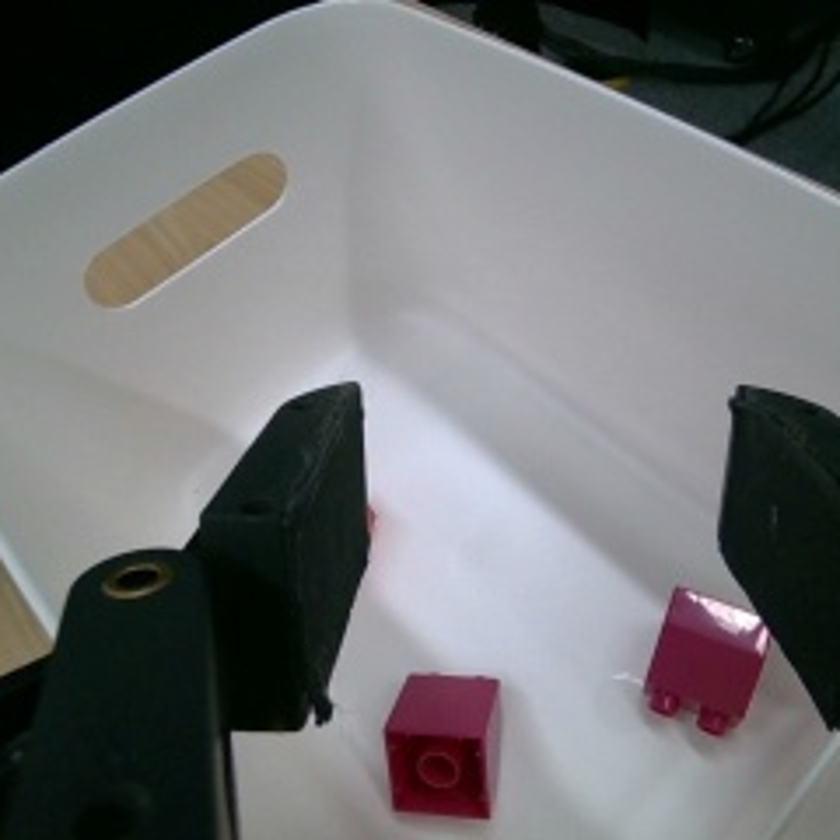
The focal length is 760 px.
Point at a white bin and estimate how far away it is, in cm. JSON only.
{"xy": [526, 257], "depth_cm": 28.7}
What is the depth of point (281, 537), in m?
0.07
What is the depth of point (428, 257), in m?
0.33
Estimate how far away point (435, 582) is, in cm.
28.8
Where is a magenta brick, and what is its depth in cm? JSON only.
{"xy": [705, 670], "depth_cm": 23.3}
